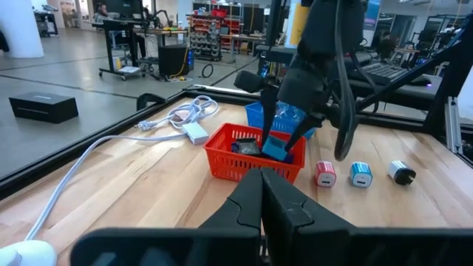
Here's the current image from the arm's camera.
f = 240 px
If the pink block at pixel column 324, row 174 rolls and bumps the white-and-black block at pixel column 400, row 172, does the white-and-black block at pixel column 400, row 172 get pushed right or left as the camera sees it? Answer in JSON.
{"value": "right"}
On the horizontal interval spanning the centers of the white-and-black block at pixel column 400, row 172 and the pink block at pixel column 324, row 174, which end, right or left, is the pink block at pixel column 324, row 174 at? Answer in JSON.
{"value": "left"}
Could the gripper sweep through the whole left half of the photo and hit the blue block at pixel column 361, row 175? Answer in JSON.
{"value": "no"}
